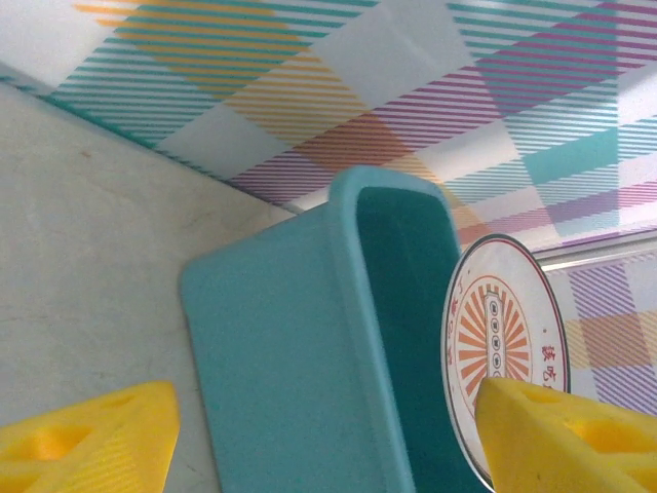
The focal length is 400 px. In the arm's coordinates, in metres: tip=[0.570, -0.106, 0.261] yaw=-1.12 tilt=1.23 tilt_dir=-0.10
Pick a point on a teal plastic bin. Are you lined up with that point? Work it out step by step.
Teal plastic bin: at (315, 315)
Where the gripper would land if it went straight down: left of the image
Gap right in the image ≈ 0.110 m
Gap up in the image ≈ 0.064 m
Image right, in the arm's axes = (cos(yaw), sin(yaw)) = (cos(-1.12), sin(-1.12)) = (0.436, -0.900)
Image up, in the arm's axes = (-sin(yaw), cos(yaw)) = (0.900, 0.436)
Move = gap right × image right + gap up × image up = 0.110 × (0.436, -0.900) + 0.064 × (0.900, 0.436) = (0.106, -0.071) m
New position = tip + move = (0.570, -0.106) + (0.106, -0.071) = (0.676, -0.177) m
Distance to move = √(0.106² + (-0.071)²) = 0.128 m
Lined up (within 0.02 m)? 0.128 ≥ 0.02, so no
